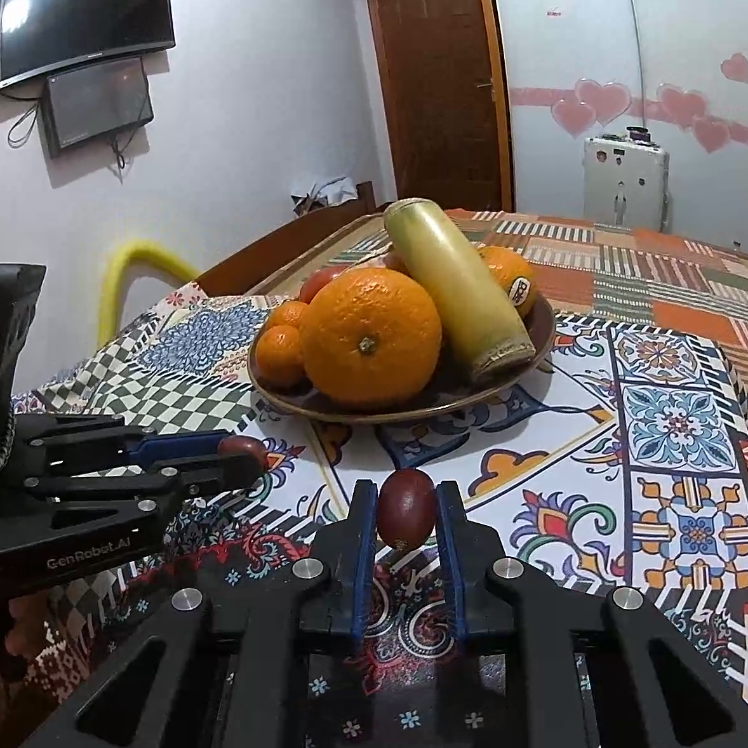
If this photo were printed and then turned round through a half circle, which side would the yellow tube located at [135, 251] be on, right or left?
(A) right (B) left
A
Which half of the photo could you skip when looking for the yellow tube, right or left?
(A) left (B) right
B
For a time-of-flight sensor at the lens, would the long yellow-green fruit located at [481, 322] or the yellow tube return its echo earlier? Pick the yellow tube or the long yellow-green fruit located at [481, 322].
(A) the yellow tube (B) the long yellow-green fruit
B
